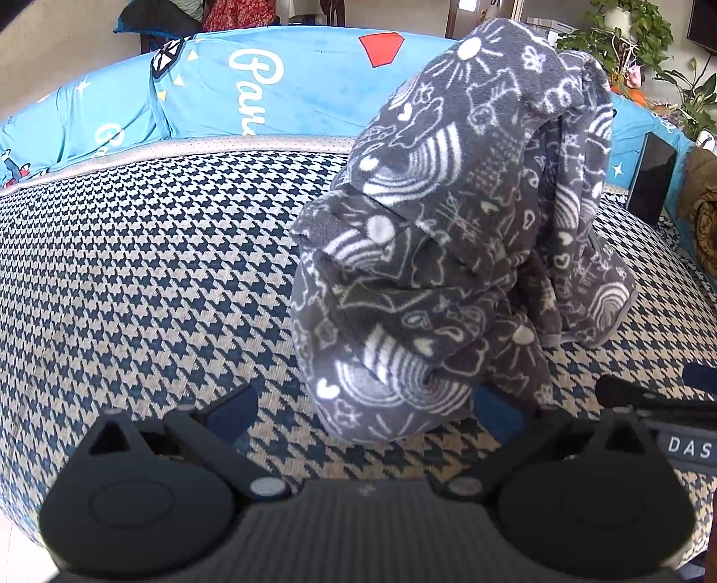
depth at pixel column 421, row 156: 0.161m.
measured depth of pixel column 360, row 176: 0.184m.
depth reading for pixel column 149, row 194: 0.343m.
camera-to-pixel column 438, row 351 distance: 0.164m.
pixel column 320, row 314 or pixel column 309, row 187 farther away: Pixel column 309, row 187.
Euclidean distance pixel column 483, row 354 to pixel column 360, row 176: 0.125m.
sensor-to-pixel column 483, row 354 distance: 0.182m.
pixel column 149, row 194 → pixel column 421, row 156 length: 0.363m.
